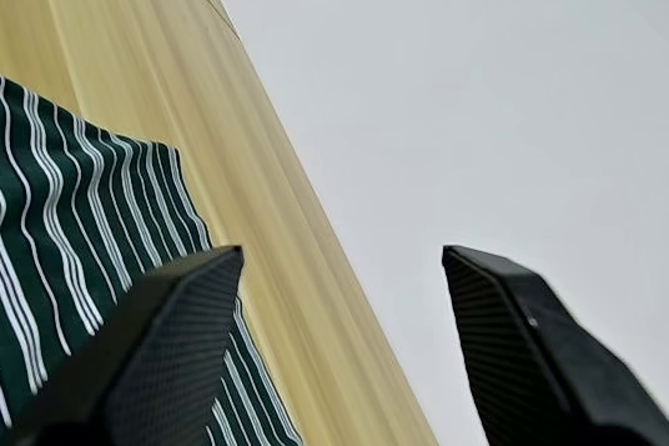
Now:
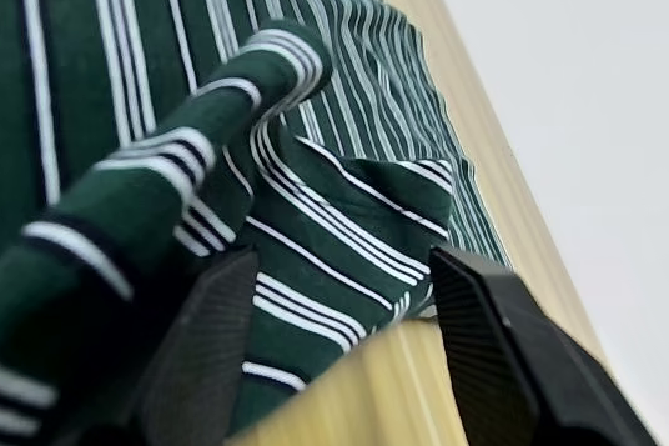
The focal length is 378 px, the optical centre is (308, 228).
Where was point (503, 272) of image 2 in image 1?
on the gripper
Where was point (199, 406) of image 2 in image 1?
on the gripper
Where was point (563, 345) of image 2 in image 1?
on the gripper
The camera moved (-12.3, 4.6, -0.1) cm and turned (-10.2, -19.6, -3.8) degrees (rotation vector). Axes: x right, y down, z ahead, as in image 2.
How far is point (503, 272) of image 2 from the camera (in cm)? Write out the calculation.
Match in image 1: it moves with the camera, so can't triangulate
Depth ≈ 7.3 cm
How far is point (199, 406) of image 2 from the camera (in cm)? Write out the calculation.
Match in image 1: it moves with the camera, so can't triangulate
Depth ≈ 6.9 cm
